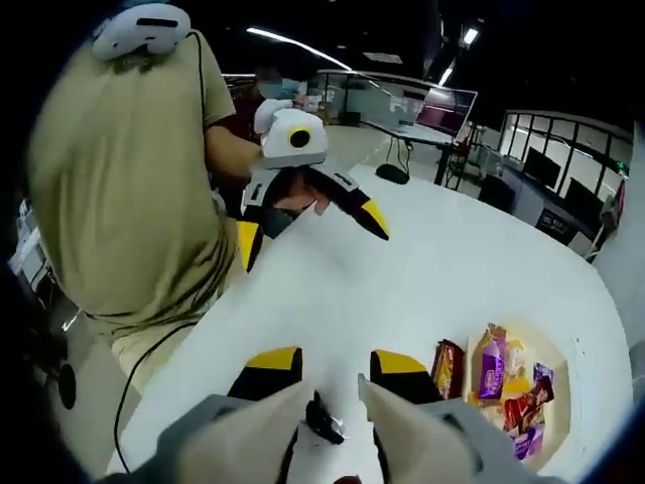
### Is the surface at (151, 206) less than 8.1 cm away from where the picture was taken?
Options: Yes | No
No

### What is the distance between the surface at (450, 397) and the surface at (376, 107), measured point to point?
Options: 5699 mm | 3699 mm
5699 mm

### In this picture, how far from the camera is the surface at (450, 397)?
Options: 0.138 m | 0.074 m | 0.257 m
0.138 m

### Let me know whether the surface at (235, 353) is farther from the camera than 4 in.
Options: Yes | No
Yes

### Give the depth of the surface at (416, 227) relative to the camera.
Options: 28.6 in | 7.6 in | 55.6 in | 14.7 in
14.7 in

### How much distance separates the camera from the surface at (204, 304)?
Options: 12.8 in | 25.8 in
12.8 in

